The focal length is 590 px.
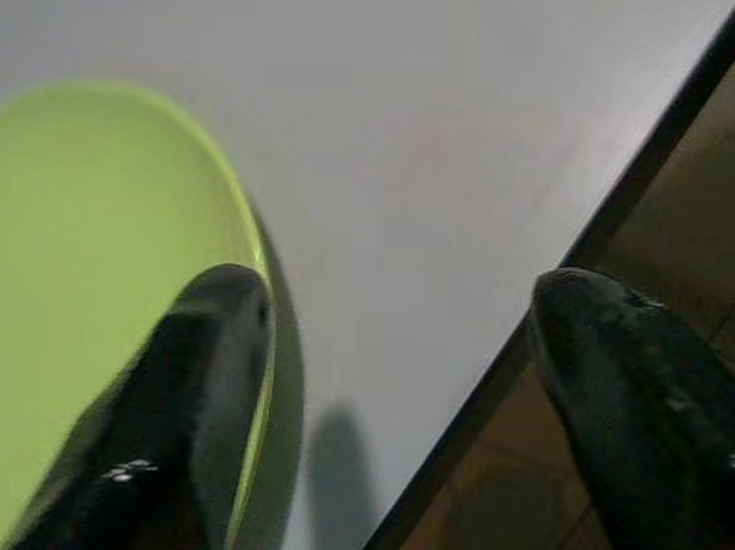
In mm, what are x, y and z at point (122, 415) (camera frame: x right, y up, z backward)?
(-27, -15, -65)

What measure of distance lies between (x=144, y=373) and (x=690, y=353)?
6.4cm

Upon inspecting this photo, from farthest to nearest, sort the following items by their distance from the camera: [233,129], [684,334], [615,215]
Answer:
[233,129], [615,215], [684,334]

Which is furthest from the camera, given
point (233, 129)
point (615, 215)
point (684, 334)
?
point (233, 129)

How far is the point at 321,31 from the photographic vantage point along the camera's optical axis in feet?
0.60

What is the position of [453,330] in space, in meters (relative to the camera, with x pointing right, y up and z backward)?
(0.020, -0.012, -0.136)

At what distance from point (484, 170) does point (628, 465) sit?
0.280ft

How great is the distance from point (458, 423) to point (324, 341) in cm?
4.0

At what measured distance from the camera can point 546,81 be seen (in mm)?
140

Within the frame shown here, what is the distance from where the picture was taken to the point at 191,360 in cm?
7.1

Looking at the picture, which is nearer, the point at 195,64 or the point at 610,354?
the point at 610,354

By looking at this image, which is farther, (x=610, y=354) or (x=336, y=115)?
(x=336, y=115)

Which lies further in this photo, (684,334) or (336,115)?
(336,115)

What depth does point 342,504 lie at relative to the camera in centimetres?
13.7

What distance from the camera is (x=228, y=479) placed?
76mm

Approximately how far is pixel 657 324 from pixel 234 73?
0.540ft

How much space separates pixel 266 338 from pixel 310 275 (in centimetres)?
6.2

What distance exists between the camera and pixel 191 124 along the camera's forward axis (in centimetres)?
17.8

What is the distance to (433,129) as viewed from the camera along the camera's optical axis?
0.15 meters

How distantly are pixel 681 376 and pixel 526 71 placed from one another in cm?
9.9

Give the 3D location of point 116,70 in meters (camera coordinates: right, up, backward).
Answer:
(-0.101, 0.083, -0.232)

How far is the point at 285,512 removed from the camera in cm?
14.5

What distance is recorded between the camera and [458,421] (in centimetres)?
12.9
